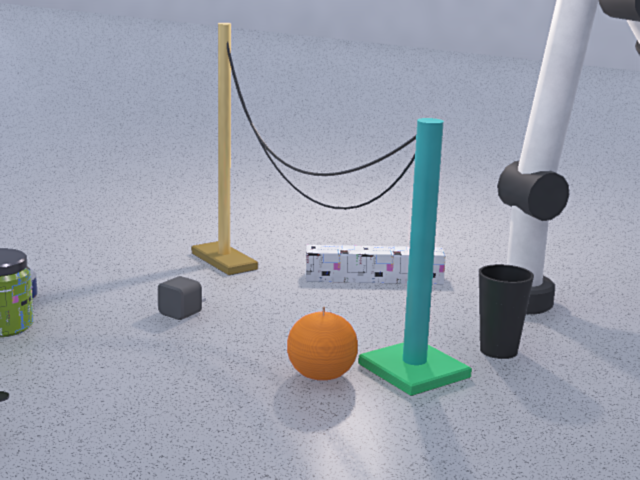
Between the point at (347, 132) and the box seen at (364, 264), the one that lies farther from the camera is the point at (347, 132).
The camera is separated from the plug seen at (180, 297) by 4.2 ft.
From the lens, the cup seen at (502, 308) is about 3.9 ft away.
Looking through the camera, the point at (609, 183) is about 6.7 ft away.
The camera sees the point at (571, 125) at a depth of 8.6 ft.
